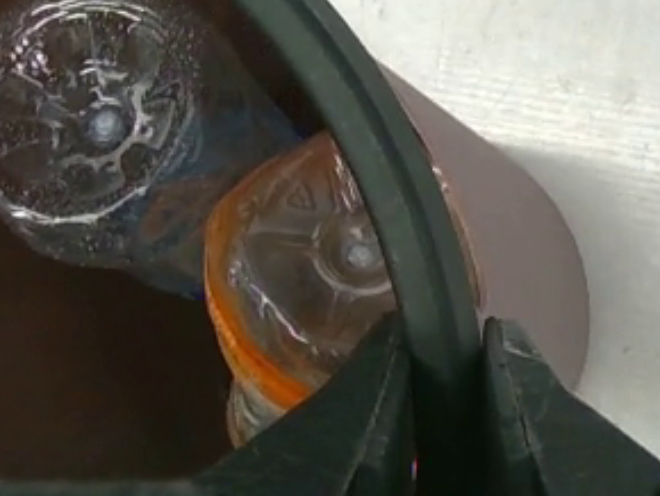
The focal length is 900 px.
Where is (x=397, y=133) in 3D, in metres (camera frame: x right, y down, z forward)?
(0.010, -0.017, 0.131)

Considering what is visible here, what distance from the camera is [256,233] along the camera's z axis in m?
0.197

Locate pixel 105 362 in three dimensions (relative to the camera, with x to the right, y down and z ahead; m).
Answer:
(-0.066, 0.034, 0.281)

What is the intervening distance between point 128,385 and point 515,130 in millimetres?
187

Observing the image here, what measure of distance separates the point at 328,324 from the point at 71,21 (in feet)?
0.290

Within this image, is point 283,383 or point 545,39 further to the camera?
point 545,39

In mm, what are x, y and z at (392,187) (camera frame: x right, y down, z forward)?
(9, -9, 128)

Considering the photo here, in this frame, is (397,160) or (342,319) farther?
(342,319)

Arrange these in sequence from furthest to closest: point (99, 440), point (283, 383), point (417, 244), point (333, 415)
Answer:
1. point (99, 440)
2. point (283, 383)
3. point (417, 244)
4. point (333, 415)

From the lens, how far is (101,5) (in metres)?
0.202

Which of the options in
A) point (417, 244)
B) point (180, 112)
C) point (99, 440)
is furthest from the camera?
point (99, 440)

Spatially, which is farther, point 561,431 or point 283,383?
point 283,383

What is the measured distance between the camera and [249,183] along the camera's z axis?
0.201 meters

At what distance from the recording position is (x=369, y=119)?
0.131 metres

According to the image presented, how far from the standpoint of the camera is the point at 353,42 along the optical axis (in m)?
0.138

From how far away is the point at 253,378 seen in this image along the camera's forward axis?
0.604 ft

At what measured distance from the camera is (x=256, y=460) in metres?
0.088

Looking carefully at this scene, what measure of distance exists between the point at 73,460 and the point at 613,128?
23.1 cm

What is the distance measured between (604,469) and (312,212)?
118mm

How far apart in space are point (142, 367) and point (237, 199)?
10.2 centimetres

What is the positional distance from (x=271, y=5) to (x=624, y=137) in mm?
247

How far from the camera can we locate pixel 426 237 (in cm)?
12.8

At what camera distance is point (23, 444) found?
0.262 m
